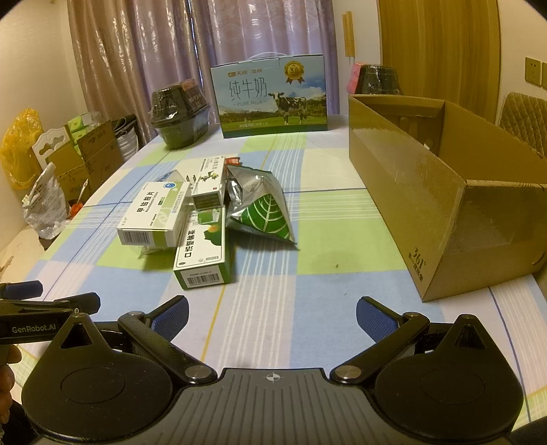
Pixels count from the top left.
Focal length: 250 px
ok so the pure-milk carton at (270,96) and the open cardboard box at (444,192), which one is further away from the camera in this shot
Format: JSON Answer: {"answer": "pure-milk carton"}
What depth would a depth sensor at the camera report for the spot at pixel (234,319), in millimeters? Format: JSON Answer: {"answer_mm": 231}
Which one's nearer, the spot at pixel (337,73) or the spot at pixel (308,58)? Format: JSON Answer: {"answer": "spot at pixel (308,58)"}
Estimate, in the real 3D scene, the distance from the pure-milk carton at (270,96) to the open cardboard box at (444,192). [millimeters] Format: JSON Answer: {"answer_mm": 513}
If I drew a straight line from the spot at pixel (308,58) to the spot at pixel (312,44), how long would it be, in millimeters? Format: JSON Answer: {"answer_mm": 958}
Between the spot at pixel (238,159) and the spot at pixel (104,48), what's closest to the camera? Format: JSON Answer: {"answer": "spot at pixel (238,159)"}
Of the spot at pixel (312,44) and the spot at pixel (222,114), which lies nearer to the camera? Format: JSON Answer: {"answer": "spot at pixel (222,114)"}
